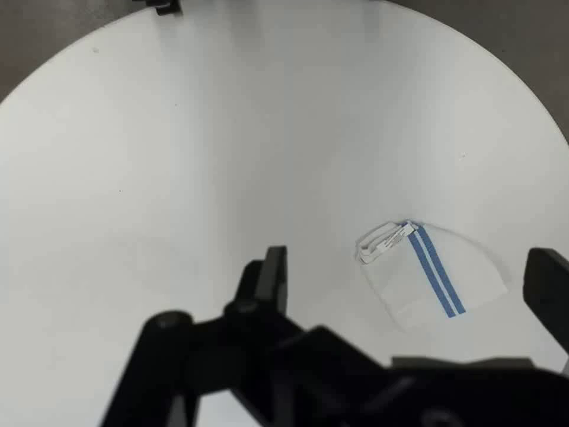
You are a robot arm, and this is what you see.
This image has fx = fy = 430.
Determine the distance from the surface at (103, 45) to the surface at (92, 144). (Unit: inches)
4.4
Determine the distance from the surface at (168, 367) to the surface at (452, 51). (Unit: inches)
19.8
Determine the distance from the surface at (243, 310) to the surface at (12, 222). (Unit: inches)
21.4
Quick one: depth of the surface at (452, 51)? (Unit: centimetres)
49.0
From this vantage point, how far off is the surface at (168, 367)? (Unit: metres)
0.095
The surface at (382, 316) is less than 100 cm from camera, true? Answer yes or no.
yes
